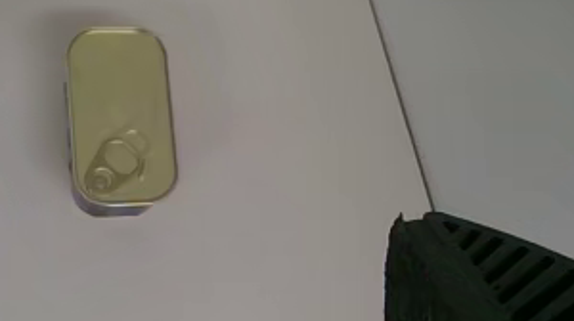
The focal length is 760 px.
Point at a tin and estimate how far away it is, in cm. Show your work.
Location: (121, 113)
Edges: (115, 28), (126, 215)
Size in the image = sqrt((126 - 115)**2 + (215 - 28)**2) = 187 px
Physical size ~ 10.4 cm
Distance from the camera = focal length * physical size / size in the image = 760 * 10.4 / 187 = 42.3 cm
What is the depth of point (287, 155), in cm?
47.5
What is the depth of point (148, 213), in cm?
44.5
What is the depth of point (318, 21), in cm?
50.4
